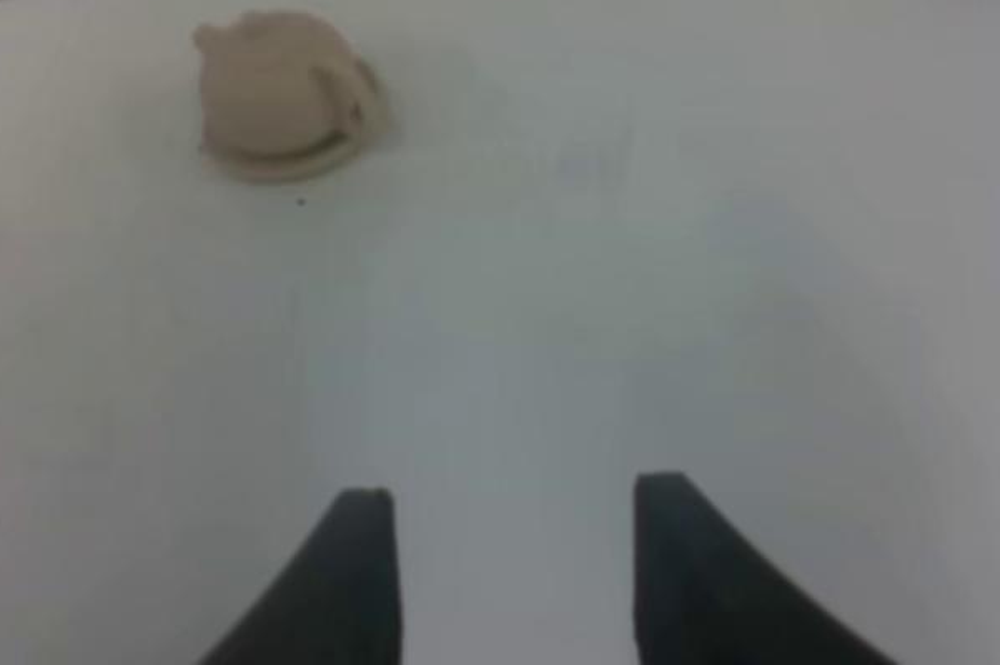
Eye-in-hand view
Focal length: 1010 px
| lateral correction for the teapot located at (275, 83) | 90 mm left. |
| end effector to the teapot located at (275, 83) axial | 421 mm. |
